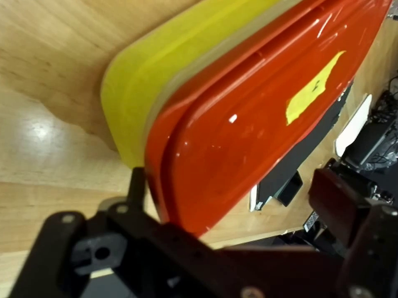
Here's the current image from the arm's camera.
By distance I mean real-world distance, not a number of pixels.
Distance between point (x=168, y=254) and point (x=80, y=129) please
13 cm
Looking at this photo, what's the depth of point (x=80, y=129)?
I'd say 19 cm.
Camera distance of point (x=81, y=204)?
Estimated at 22 cm.
